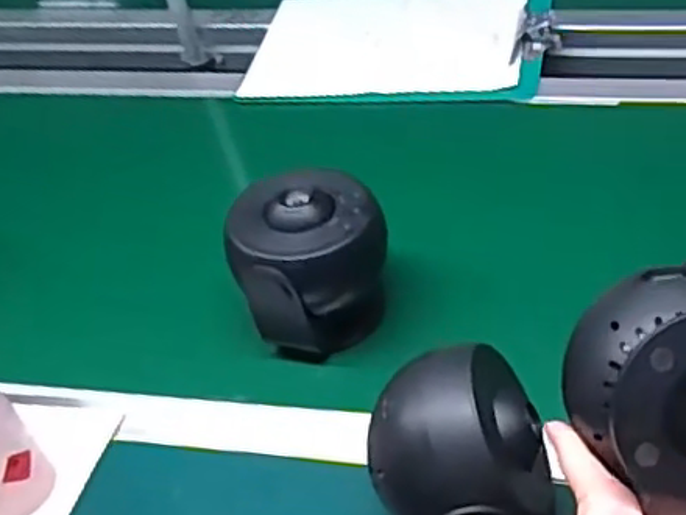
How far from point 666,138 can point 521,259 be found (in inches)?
7.66

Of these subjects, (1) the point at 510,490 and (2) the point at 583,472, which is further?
(1) the point at 510,490

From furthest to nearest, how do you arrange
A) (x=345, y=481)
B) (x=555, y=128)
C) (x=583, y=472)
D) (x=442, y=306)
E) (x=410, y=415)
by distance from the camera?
(x=442, y=306)
(x=555, y=128)
(x=345, y=481)
(x=410, y=415)
(x=583, y=472)

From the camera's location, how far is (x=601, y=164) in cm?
88.4

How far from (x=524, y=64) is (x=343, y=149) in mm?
204

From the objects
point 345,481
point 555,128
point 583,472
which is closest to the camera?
point 583,472

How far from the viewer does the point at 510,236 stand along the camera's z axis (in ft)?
3.09

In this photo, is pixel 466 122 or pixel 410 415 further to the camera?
pixel 466 122

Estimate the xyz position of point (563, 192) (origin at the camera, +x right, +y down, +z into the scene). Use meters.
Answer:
(0.223, -0.067, 0.902)

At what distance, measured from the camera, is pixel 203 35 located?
110.2 centimetres

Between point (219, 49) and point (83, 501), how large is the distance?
0.63 meters

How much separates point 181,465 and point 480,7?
63.4cm

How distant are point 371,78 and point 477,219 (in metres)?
0.18

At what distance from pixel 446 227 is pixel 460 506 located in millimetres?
524

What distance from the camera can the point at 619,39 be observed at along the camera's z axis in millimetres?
962

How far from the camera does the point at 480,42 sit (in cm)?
96.4

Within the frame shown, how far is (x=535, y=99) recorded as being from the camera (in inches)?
35.37

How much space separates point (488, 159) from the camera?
36.29 inches

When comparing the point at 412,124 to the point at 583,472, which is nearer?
the point at 583,472

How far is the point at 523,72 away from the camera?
0.91 meters

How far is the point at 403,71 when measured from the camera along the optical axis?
965 millimetres

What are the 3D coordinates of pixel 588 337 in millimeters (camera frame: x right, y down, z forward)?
(120, 39, 432)

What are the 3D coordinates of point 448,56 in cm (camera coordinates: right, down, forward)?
(11.2, -21.1, 96.3)
